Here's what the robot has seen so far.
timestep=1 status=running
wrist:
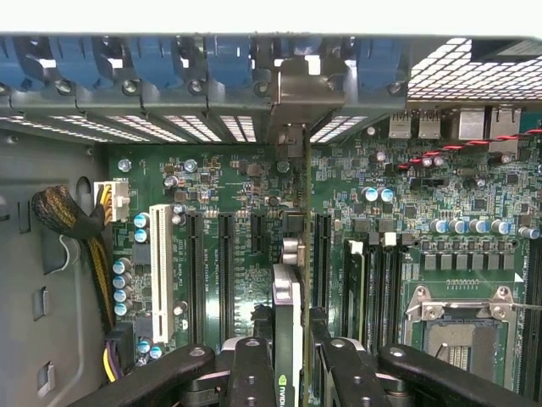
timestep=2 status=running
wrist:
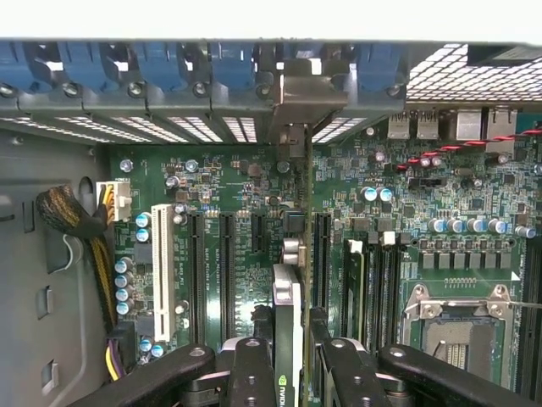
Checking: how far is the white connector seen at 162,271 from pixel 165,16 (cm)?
About 17.1 cm

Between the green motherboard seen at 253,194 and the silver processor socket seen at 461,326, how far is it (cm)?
About 16.6 cm

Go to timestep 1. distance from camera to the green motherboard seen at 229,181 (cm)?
About 21.3 cm

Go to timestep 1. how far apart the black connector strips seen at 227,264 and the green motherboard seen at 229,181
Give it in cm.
About 5.3 cm

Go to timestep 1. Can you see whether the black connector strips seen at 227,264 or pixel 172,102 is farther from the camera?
The black connector strips seen at 227,264

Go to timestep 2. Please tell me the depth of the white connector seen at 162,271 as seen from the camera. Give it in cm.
About 20.8 cm

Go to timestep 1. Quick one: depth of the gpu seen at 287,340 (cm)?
About 14.0 cm

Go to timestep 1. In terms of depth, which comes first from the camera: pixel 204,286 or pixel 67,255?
Pixel 67,255

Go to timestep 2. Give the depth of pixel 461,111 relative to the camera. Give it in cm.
About 18.7 cm

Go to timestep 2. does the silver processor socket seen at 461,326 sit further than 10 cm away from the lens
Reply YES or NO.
YES

